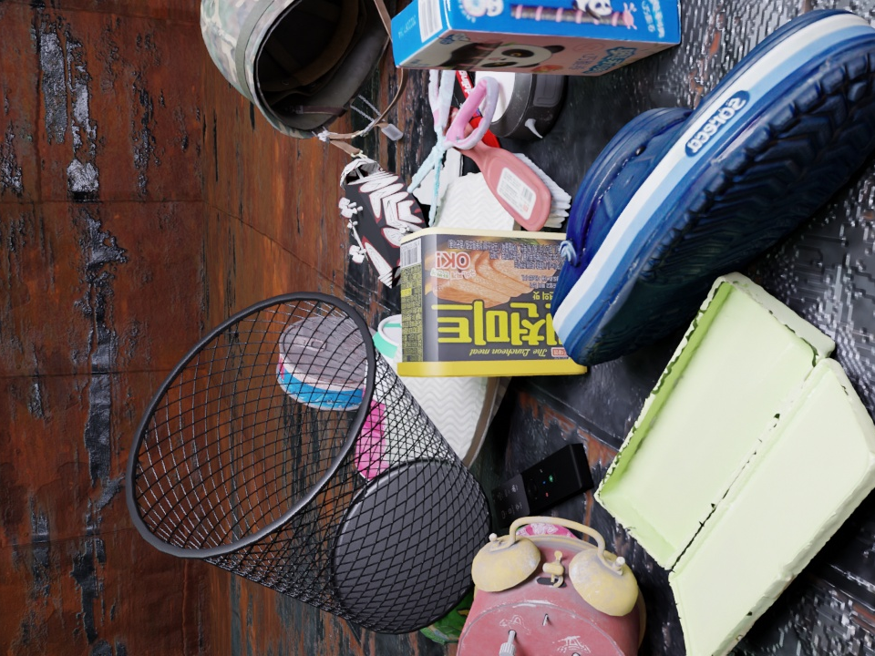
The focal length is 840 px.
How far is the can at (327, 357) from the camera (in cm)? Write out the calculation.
Edges: (321, 315), (321, 409)
Real size across the view ≈ 11.2 cm
Size in pixels = 409 - 315 = 94 px
Depth = focal length × real size / size in pixels = 840 × 11.2 / 94 = 100.1 cm
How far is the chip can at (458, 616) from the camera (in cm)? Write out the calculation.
Edges: (428, 637), (556, 524)
Real size across the view ≈ 14.3 cm
Size in pixels = √((556 - 428)² + (637 - 524)²) = 171 px
Depth = focal length × real size / size in pixels = 840 × 14.3 / 171 = 70.2 cm
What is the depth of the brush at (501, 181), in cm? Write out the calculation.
Edges: (478, 144), (560, 227)
Real size across the view ≈ 9.4 cm
Size in pixels = √((560 - 478)² + (227 - 144)²) = 117 px
Depth = focal length × real size / size in pixels = 840 × 9.4 / 117 = 67.5 cm
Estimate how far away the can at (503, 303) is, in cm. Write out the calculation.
Edges: (397, 369), (586, 369)
Real size across the view ≈ 13.7 cm
Size in pixels = 586 - 397 = 189 px
Depth = focal length × real size / size in pixels = 840 × 13.7 / 189 = 60.9 cm
